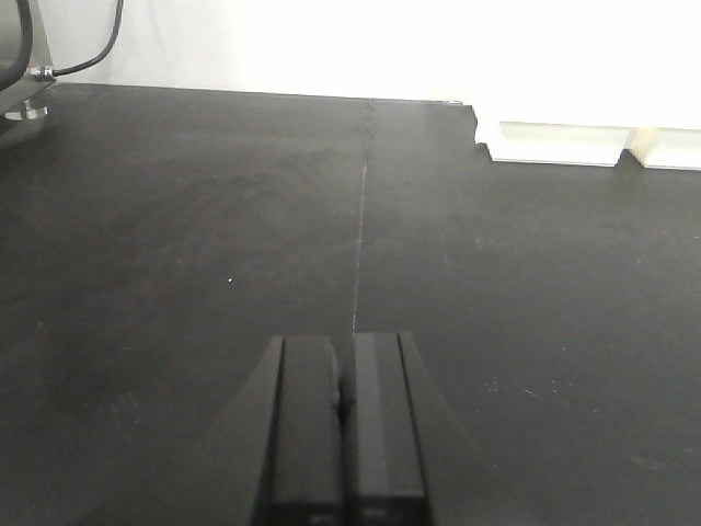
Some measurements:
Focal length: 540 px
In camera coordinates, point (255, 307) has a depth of thirty-seven centimetres.
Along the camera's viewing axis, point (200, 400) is thirty centimetres out.
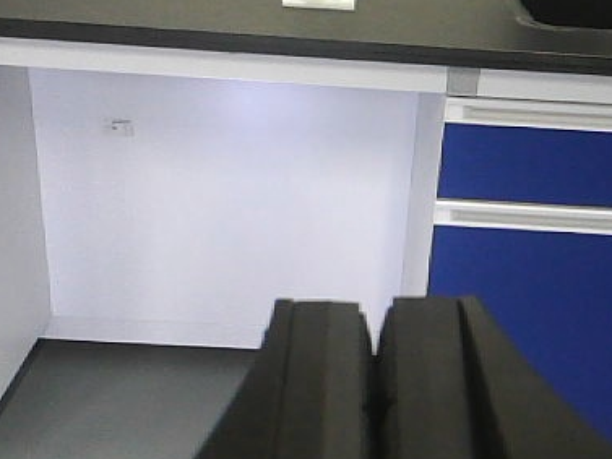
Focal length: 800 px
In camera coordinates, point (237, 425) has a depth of nine centimetres.
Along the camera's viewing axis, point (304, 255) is one hundred fifty centimetres out.
